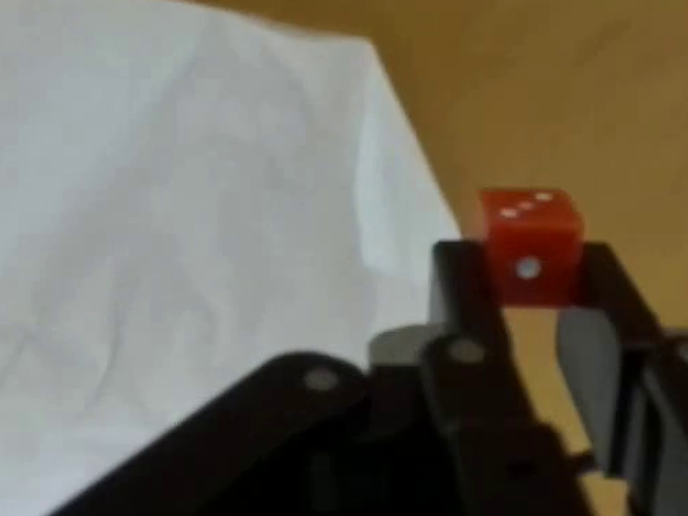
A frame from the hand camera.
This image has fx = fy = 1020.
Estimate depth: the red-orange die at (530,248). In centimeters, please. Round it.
16
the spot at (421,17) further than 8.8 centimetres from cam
Yes.
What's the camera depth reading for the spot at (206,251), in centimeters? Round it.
22
